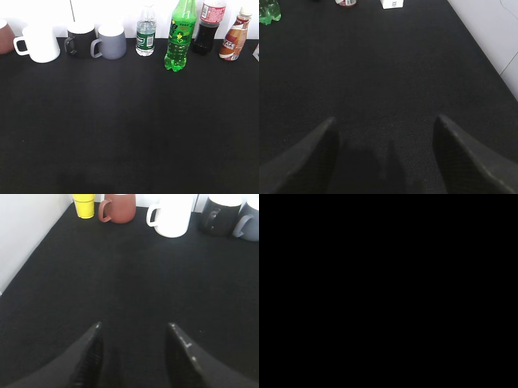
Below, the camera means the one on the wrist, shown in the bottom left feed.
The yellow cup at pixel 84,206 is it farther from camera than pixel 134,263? Yes.
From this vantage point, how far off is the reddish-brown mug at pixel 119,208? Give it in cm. 53.3 centimetres.
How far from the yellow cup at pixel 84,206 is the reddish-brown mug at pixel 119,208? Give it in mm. 99 millimetres.
